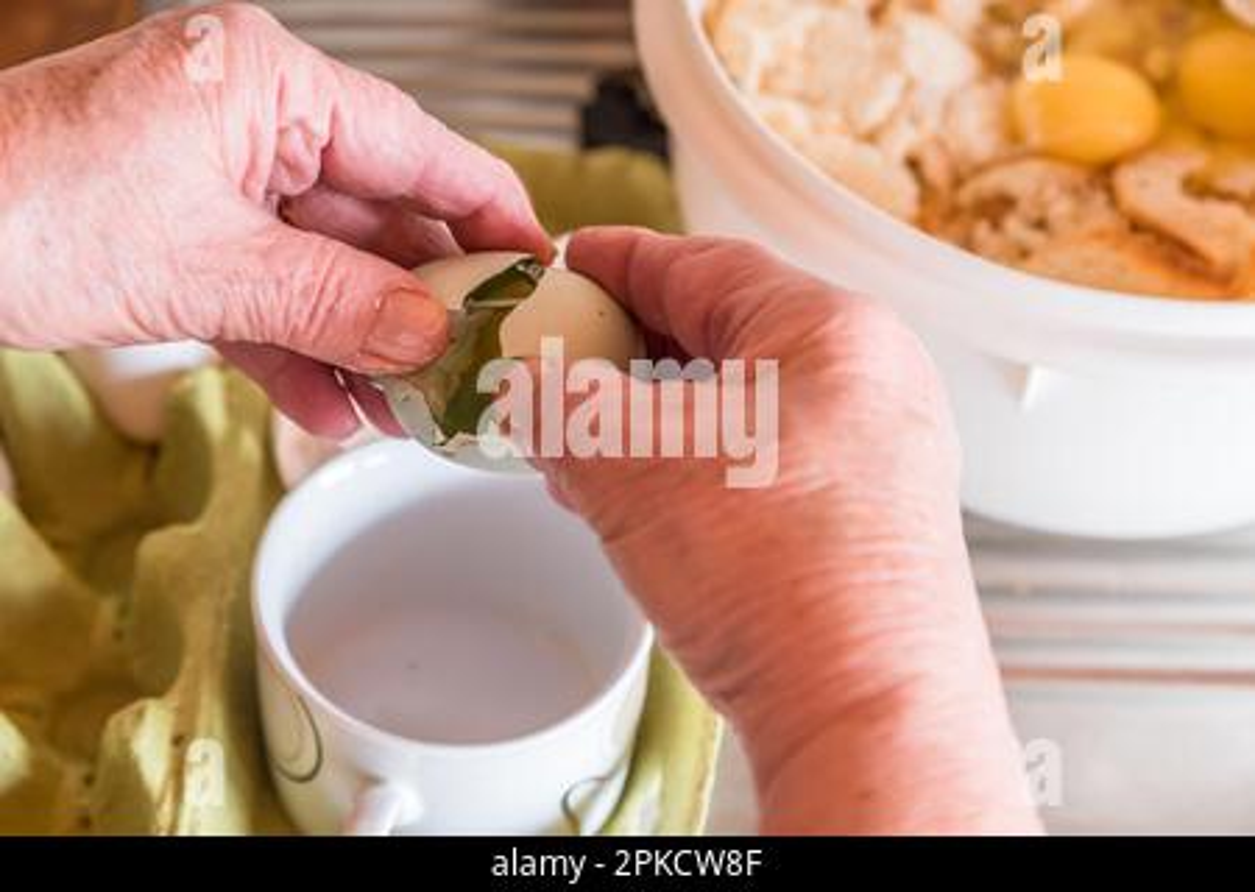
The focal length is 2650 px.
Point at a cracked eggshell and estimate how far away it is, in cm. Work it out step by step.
Location: (545, 310)
Edge pixels: (419, 268), (642, 347)
Apparent span = sqrt((642 - 419)**2 + (347 - 268)**2) = 237 px
Physical span ~ 4.7 cm
Distance from the camera = focal length * physical span / apparent span = 2650 * 4.7 / 237 = 52.6 cm
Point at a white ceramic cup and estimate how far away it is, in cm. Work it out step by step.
Location: (442, 653)
Edge pixels: (280, 505), (612, 806)
Apparent span = sqrt((612 - 280)**2 + (806 - 505)**2) = 448 px
Physical span ~ 10.5 cm
Distance from the camera = focal length * physical span / apparent span = 2650 * 10.5 / 448 = 62.1 cm
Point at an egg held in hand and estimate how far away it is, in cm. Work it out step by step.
Location: (503, 333)
Edge pixels: (394, 413), (595, 282)
Apparent span = sqrt((595 - 394)**2 + (413 - 282)**2) = 240 px
Physical span ~ 4.7 cm
Distance from the camera = focal length * physical span / apparent span = 2650 * 4.7 / 240 = 51.9 cm
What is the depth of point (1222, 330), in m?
0.596
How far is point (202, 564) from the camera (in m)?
0.631
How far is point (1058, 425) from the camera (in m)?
0.634
